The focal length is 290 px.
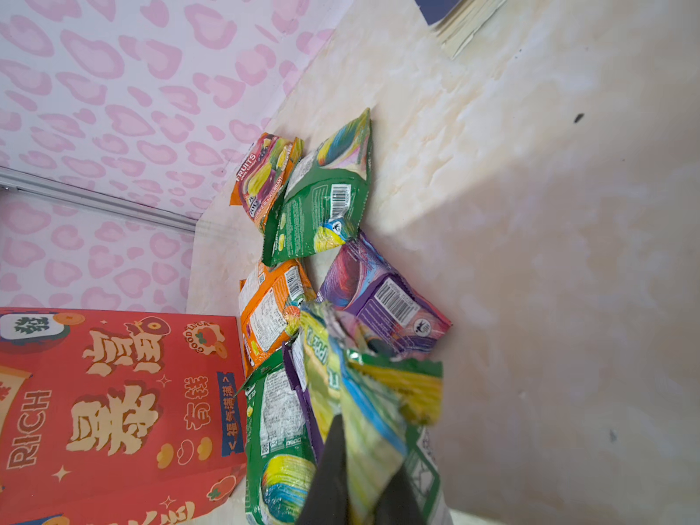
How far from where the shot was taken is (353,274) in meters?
0.25

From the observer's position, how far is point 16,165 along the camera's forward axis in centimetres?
65.1

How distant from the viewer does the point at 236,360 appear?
429mm

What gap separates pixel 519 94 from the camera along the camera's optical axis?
0.616 feet

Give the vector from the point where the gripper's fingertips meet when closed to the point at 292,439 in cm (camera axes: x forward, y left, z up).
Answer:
(17.5, 5.3, -10.0)

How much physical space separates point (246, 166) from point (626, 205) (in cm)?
43.2

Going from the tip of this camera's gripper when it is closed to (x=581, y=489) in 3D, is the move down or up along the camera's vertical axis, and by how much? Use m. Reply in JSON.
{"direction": "down", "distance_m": 0.048}

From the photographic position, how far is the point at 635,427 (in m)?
0.12

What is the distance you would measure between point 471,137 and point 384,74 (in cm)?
14.1

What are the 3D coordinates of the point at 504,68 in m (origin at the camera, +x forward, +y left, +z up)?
(0.199, -0.106, 0.125)

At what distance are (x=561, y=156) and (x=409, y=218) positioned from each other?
0.11 metres

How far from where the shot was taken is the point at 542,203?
16.7 centimetres

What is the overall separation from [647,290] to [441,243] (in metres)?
0.11

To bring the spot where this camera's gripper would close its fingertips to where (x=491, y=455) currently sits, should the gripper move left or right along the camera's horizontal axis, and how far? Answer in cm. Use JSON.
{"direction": "right", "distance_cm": 7.9}

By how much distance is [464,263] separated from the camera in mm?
197

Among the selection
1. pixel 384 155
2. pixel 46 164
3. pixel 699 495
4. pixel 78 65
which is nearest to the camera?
pixel 699 495

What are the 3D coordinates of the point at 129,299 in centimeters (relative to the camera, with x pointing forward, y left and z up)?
(75.3, 55.4, -8.7)

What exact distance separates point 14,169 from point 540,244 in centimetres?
98.7

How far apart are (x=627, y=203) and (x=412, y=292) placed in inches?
4.79

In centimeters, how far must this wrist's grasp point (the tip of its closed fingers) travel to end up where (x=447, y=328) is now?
11.5

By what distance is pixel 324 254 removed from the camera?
326mm

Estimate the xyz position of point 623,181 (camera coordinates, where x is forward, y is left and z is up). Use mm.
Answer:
(140, -134, 37)

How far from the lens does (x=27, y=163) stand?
25.44 inches

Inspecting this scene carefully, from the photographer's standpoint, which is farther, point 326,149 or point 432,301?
point 326,149

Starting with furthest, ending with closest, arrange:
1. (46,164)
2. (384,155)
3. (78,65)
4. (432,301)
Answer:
1. (46,164)
2. (78,65)
3. (384,155)
4. (432,301)

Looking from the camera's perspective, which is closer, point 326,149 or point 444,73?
point 444,73

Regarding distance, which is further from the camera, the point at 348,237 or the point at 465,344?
the point at 348,237
